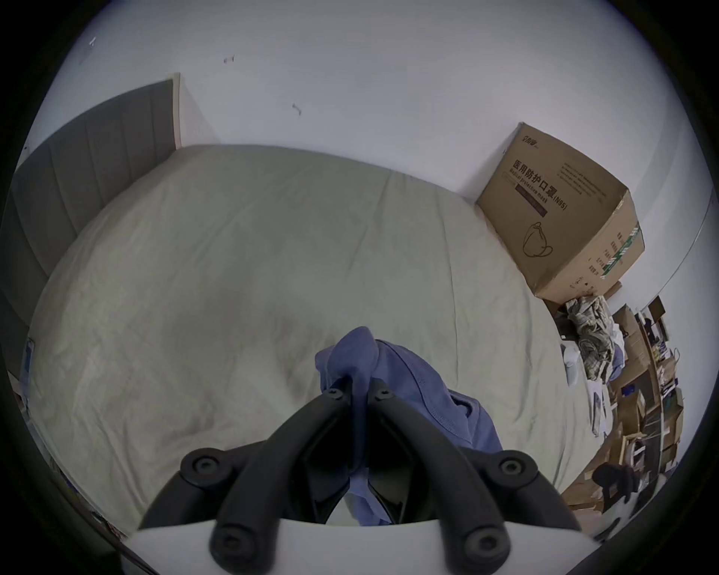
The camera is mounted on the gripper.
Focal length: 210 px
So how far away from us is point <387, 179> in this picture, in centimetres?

72.0cm.

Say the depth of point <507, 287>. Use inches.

20.5in.

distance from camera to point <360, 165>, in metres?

0.747m.

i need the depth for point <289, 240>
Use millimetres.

393mm.

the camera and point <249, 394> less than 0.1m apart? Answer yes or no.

No.

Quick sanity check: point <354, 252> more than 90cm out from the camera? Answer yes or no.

No.

